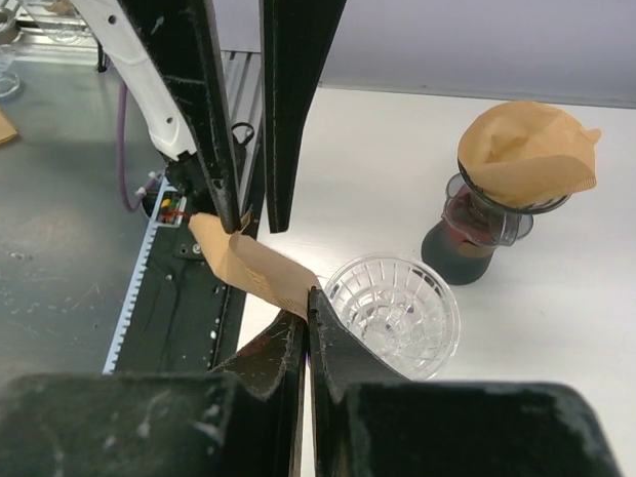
the spot at pixel (372, 106) depth value: 26.5 inches
the spot at pixel (372, 106)–the spot at pixel (207, 177) distance: 23.9 inches
the spot at pixel (321, 331) camera range: 4.0 inches
farther-by the spot at pixel (248, 58) vs the spot at pixel (207, 177): 24.1 inches
